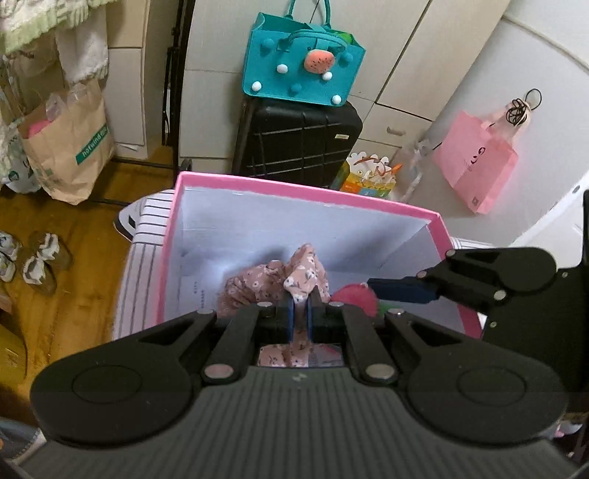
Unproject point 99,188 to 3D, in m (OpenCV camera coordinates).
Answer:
(-0.828, -0.162, 0.927)

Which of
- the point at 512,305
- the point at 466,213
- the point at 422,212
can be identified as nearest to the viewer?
the point at 512,305

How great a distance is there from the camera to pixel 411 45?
76.0cm

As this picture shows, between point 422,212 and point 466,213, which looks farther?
point 466,213

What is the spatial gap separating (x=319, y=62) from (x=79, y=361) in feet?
2.289

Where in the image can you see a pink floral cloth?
(279,282)

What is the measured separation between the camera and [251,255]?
0.770 feet

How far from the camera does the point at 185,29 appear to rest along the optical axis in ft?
1.974

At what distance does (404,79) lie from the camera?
0.885 meters

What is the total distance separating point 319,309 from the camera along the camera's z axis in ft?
0.367

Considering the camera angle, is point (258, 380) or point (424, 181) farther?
point (424, 181)

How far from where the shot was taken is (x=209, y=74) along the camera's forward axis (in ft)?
2.454

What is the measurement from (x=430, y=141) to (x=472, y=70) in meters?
0.404

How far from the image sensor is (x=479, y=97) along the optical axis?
33.24 inches

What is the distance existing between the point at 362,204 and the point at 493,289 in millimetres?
109

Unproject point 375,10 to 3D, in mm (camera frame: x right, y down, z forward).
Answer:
(245, -685, 640)

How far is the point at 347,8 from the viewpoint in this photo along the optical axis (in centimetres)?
63.3

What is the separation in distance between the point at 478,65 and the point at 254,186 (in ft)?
4.016

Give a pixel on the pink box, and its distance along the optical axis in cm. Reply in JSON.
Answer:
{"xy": [294, 189], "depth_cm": 17.6}
